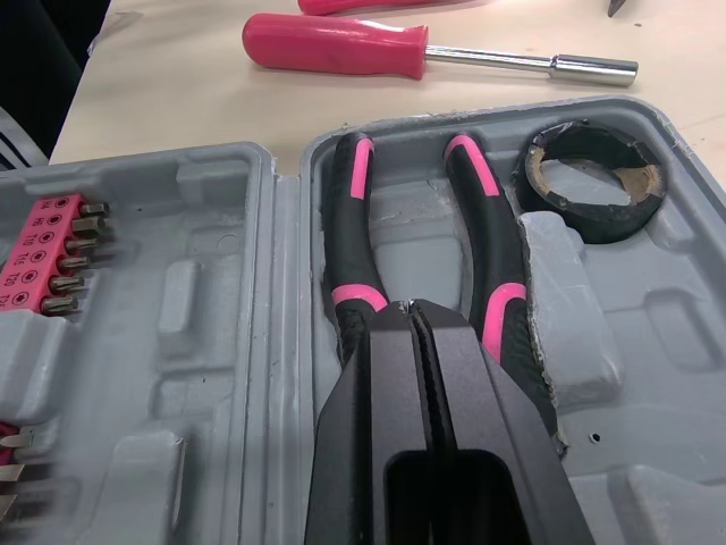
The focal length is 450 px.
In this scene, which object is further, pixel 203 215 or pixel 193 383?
pixel 203 215

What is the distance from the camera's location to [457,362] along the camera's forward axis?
0.07 m

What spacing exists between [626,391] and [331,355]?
7.6 cm

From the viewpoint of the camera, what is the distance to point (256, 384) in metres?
0.11

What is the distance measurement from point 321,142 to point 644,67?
0.563 ft

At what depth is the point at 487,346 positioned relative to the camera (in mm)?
108

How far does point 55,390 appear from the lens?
0.387ft

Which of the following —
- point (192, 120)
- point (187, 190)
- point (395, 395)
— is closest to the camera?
point (395, 395)

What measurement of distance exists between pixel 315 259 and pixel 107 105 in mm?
165

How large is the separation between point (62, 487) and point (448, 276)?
0.386ft

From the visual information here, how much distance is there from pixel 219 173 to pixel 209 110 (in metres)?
0.08

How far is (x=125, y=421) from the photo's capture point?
11.7 cm

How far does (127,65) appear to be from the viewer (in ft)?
0.80

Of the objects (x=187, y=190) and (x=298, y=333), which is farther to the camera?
(x=187, y=190)

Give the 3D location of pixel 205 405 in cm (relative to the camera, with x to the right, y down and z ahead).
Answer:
(-4.2, 3.5, 11.7)

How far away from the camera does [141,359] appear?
5.01 inches

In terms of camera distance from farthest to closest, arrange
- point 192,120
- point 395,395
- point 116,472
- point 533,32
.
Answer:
point 533,32
point 192,120
point 116,472
point 395,395

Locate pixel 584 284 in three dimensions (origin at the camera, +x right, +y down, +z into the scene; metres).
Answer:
(0.061, 0.003, 0.122)

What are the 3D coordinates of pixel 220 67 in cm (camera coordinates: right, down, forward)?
(-7.7, -10.9, 23.6)

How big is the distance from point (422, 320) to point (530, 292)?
4.8cm

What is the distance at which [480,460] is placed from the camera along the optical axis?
2.27 inches

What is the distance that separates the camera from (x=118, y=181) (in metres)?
0.16

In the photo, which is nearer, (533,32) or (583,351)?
(583,351)
